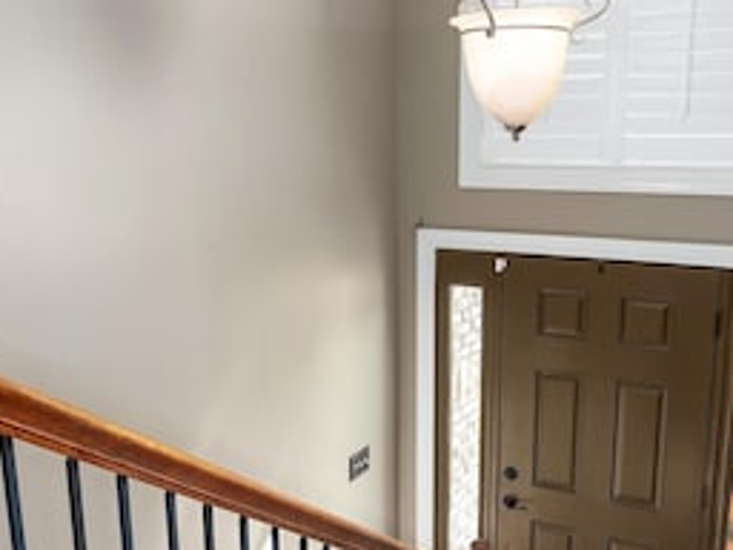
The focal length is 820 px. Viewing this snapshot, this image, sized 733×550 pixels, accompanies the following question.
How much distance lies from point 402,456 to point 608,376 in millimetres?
1218

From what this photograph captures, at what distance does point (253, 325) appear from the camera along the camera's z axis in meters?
3.29

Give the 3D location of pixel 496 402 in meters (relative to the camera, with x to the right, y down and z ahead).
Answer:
(0.66, 0.65, 4.09)

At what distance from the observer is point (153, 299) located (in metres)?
2.81

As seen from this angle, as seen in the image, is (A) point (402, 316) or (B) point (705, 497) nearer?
(B) point (705, 497)

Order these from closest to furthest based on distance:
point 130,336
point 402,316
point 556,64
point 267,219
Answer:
point 556,64 → point 130,336 → point 267,219 → point 402,316

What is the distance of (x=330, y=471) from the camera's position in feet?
12.6

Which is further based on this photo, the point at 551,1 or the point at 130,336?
the point at 551,1

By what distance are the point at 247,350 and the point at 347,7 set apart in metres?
1.60

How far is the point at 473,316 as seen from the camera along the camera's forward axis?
4135 millimetres

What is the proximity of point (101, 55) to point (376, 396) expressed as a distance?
7.34 ft

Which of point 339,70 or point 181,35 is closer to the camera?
point 181,35

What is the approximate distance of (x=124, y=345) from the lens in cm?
270

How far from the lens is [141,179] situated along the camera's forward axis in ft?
8.96

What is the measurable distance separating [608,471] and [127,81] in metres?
2.73

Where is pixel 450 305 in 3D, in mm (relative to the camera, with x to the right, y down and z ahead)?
(437, 163, 4173)

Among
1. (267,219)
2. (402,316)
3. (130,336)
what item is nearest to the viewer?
(130,336)

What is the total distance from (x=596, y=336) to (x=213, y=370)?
1.80 metres

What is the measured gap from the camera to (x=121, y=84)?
104 inches

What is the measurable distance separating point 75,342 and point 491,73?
1.46m

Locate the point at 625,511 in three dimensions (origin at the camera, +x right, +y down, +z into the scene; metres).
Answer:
(1.24, 1.13, 3.81)

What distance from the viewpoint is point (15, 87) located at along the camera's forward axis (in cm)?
230

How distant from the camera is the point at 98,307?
261 centimetres
